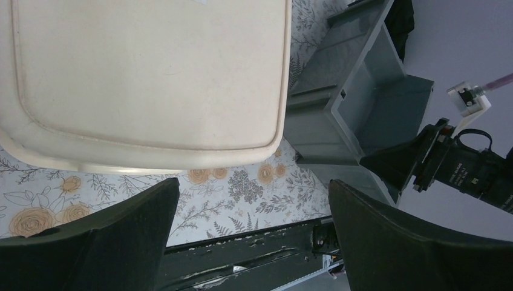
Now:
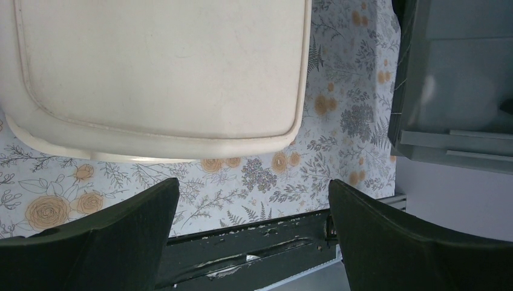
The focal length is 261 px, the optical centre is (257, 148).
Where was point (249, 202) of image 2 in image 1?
[236, 213]
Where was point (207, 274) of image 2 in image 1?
[193, 285]
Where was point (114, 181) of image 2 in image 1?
[101, 193]
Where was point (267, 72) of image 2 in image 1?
[250, 88]
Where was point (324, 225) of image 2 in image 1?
[310, 235]
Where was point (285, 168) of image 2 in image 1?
[271, 179]
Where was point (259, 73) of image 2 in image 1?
[242, 88]
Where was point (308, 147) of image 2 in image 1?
[294, 159]
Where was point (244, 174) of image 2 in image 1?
[230, 186]
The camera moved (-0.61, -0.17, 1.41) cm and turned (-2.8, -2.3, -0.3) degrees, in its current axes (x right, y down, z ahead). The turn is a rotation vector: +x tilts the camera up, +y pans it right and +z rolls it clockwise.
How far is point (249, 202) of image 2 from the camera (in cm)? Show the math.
Match in image 1: (236, 213)
Lens distortion: small
Corrected for the turn = (236, 213) rotated by (2.8, 2.3, 0.3) degrees = (246, 199)
Parallax in x = 246 - 249 = -3 px, too small to triangulate
Estimated depth ≈ 47.0 cm
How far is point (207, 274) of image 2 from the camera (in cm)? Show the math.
Match in image 1: (193, 285)
Lens distortion: small
Corrected for the turn = (193, 285) rotated by (2.8, 2.3, 0.3) degrees = (205, 268)
Parallax in y = 268 - 274 = -6 px, too small to triangulate
Estimated depth ≈ 41.9 cm
